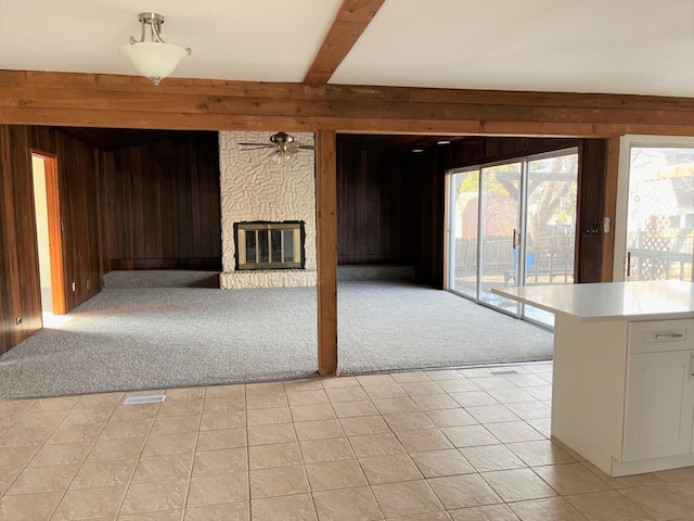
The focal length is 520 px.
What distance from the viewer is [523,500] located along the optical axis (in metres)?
2.34

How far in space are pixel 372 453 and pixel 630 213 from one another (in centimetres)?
330

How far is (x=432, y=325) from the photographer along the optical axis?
5734mm

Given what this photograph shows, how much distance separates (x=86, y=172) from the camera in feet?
25.1

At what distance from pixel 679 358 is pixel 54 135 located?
659 centimetres

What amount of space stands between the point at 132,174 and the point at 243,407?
269 inches

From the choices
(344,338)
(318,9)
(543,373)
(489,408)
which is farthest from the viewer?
(344,338)

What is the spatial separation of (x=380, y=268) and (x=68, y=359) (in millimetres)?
5735

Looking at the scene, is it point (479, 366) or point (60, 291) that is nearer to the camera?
point (479, 366)

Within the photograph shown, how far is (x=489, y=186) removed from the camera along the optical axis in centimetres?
670

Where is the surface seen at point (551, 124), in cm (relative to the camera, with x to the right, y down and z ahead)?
(163, -108, 412)

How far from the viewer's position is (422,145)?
803 centimetres

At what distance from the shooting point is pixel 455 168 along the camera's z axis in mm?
7586

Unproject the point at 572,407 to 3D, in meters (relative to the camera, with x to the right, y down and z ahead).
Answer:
(1.23, 0.80, 2.82)

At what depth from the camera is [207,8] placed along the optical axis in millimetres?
2361

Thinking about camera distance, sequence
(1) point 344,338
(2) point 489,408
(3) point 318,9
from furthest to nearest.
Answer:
(1) point 344,338 > (2) point 489,408 > (3) point 318,9

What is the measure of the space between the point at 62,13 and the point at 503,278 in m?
5.41

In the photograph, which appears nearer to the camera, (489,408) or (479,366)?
(489,408)

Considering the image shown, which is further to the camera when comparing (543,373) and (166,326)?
(166,326)

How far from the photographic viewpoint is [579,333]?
2740 mm

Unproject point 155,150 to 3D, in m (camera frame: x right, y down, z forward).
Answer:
(-3.36, -1.93, 9.07)

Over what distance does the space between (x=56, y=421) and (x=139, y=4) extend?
2.46m

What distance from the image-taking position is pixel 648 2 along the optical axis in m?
2.35
